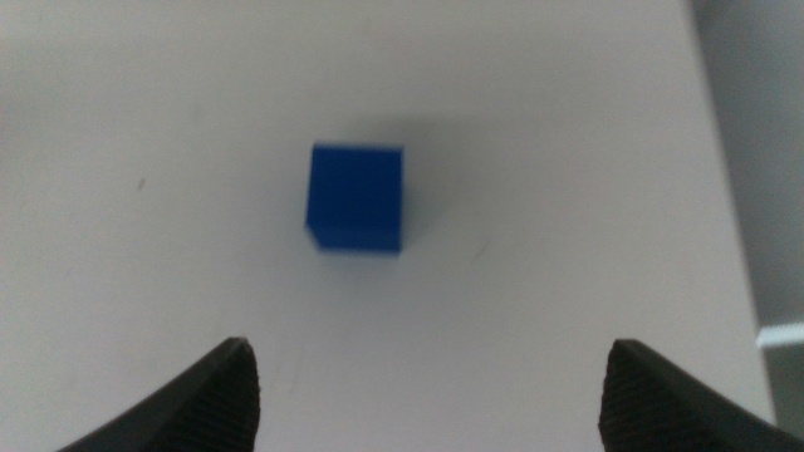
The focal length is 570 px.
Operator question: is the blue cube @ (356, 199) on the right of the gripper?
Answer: no
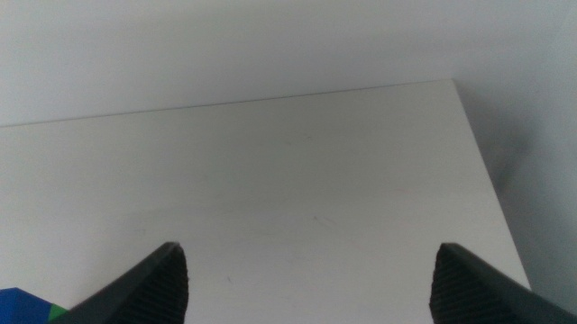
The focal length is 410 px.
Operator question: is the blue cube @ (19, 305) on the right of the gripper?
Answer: no
